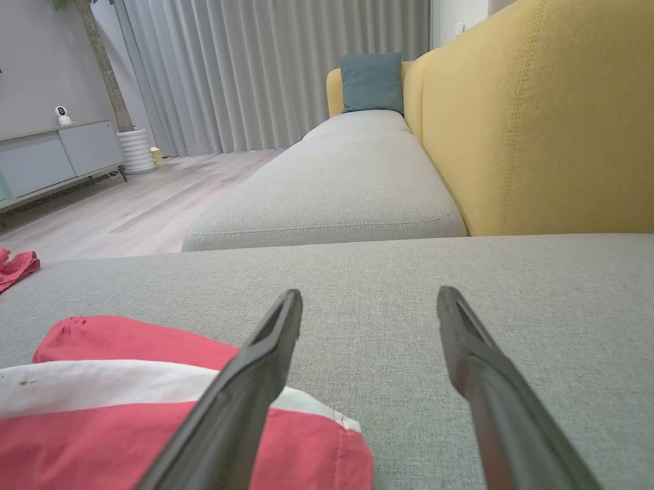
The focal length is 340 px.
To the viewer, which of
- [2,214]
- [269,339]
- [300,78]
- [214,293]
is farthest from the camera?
[300,78]

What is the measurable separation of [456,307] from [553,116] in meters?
0.476

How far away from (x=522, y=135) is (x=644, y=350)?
0.354 metres

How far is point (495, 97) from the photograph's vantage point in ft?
1.619

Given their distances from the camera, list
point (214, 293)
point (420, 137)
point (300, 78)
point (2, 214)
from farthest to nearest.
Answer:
1. point (300, 78)
2. point (2, 214)
3. point (420, 137)
4. point (214, 293)

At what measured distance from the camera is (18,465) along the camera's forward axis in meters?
0.158

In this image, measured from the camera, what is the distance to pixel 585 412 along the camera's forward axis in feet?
0.545

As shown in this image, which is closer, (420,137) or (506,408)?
(506,408)

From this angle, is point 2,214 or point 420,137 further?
point 2,214

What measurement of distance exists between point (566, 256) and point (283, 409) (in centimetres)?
33.4

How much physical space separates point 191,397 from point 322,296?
0.520ft

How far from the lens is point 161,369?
0.561 ft

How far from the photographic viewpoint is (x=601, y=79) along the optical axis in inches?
15.87

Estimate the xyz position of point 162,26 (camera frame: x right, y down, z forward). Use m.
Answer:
(-1.585, -2.113, 3.537)

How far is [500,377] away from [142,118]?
4.420 metres

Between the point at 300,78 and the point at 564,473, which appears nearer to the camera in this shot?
the point at 564,473

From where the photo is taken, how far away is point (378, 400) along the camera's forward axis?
7.71 inches

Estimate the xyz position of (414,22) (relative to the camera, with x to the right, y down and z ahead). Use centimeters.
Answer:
(82.3, -209.4, 320.5)

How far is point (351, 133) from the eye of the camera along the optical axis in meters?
1.483

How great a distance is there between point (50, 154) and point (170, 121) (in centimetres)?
167.6

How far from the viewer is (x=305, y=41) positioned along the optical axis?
11.223 ft

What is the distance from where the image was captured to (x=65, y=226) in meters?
2.057

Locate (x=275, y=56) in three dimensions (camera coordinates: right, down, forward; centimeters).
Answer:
(-49.6, -185.6, 350.6)
